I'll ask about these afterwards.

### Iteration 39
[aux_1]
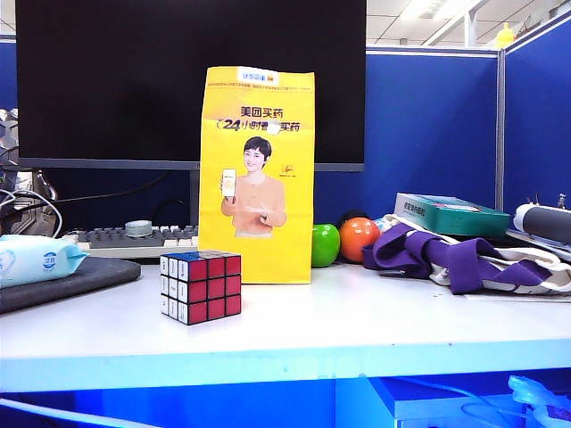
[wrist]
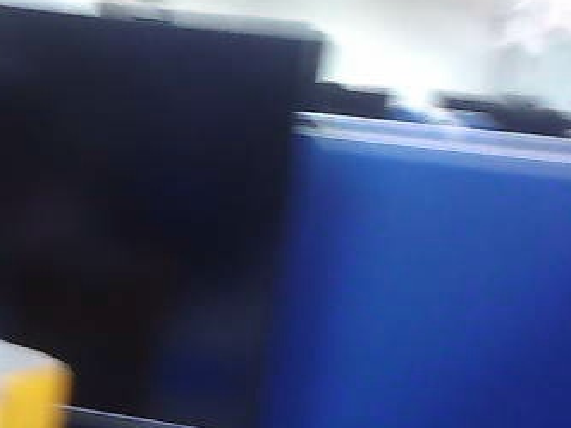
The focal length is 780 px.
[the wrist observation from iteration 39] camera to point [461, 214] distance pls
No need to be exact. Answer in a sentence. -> As far as I can tell, point [461, 214] is 75cm from the camera.

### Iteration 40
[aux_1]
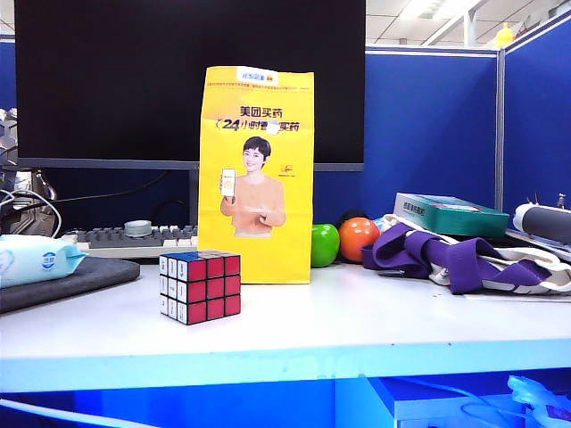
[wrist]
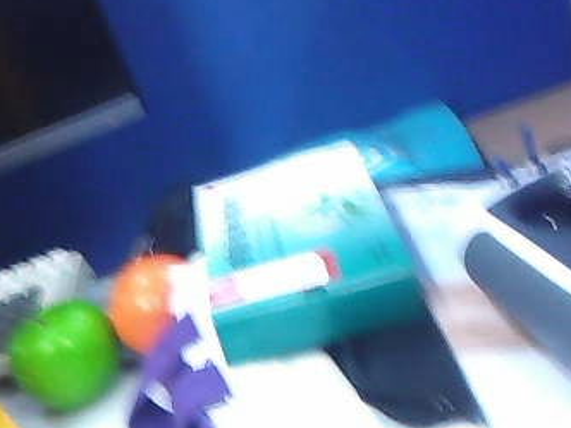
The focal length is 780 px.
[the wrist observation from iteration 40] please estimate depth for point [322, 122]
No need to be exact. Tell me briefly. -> Point [322, 122] sits 74cm from the camera.
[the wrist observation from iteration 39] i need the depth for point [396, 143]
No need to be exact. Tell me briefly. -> The camera is separated from point [396, 143] by 75cm.
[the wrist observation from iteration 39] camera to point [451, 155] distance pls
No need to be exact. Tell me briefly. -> From the lens, point [451, 155] is about 74cm away.
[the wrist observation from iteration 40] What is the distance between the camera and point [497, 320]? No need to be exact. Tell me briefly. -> The camera is separated from point [497, 320] by 39cm.
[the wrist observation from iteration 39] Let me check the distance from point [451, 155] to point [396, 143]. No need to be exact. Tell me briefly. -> From point [451, 155] to point [396, 143] it is 5cm.
